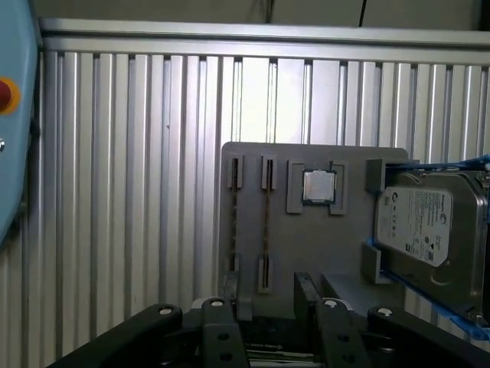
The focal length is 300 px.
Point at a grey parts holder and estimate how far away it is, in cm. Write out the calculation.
Location: (315, 239)
Edge pixels: (220, 230), (372, 233)
Span in the image = √((372 − 220)² + (233 − 230)²) = 152 px
Real span ≈ 17.0 cm
Distance = focal length × real span ÷ span in the image = 300 × 17.0 ÷ 152 = 33.6 cm
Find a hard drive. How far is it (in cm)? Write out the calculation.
Location: (431, 228)
Edge pixels: (432, 169), (432, 300)
Span in the image = 300 − 169 = 131 px
Real span ≈ 10.1 cm
Distance = focal length × real span ÷ span in the image = 300 × 10.1 ÷ 131 = 23.1 cm
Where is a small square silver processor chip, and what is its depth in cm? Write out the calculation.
Location: (318, 182)
Edge pixels: (318, 170), (318, 203)
Span in the image = 203 − 170 = 33 px
Real span ≈ 3.5 cm
Distance = focal length × real span ÷ span in the image = 300 × 3.5 ÷ 33 = 31.8 cm
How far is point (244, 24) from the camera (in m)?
0.333
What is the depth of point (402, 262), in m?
0.274
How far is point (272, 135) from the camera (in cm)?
33.8
